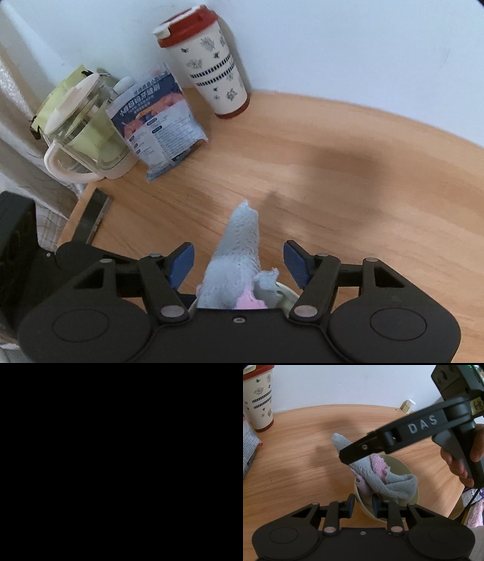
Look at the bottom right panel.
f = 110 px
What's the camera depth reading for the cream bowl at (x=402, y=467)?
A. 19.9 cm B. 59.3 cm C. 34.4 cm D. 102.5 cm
A
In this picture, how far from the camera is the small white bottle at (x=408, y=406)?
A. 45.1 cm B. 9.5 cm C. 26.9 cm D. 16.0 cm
A
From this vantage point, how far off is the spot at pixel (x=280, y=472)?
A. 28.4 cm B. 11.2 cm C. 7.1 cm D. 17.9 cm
D
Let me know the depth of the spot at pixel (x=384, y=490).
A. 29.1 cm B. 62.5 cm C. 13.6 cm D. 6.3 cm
C
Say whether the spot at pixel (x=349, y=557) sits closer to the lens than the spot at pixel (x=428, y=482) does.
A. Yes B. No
A
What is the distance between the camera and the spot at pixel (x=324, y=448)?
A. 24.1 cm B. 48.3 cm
A
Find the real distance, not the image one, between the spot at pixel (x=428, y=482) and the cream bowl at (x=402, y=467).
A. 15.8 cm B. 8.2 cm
A
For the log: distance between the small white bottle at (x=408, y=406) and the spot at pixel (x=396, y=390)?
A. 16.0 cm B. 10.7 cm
B
